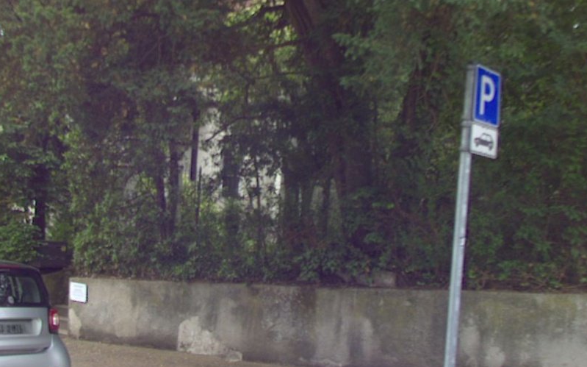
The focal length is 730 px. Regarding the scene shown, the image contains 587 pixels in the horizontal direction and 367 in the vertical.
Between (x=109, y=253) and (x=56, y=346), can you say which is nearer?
(x=56, y=346)

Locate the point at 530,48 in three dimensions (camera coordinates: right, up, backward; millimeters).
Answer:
(1692, 942, -5753)

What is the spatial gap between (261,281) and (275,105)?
7.66 ft

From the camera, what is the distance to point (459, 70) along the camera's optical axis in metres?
6.38

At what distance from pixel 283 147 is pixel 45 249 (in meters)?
5.56

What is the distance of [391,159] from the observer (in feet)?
30.1

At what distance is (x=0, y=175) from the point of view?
13039 mm

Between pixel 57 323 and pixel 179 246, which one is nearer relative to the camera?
pixel 57 323

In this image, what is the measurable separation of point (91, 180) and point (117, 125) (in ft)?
11.1

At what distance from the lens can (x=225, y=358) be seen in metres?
10.1

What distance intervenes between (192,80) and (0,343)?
10.2 ft

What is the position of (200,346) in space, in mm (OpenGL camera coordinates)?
(-1338, -2284, -10425)

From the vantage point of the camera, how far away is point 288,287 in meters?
9.65

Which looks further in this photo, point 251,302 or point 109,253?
point 109,253

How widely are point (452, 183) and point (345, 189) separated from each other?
162cm

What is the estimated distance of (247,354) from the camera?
32.5 feet

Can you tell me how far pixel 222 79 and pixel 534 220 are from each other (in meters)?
3.54

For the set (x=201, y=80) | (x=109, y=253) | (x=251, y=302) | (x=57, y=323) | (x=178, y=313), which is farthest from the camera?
(x=109, y=253)

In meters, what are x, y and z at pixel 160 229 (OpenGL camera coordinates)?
(-2.50, -0.84, -13.57)

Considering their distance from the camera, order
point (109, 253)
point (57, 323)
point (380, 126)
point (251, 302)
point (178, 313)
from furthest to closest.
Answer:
point (109, 253) → point (178, 313) → point (251, 302) → point (380, 126) → point (57, 323)

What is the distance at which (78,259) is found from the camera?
46.6ft

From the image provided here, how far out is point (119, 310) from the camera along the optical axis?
37.3 feet

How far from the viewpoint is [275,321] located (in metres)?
9.69
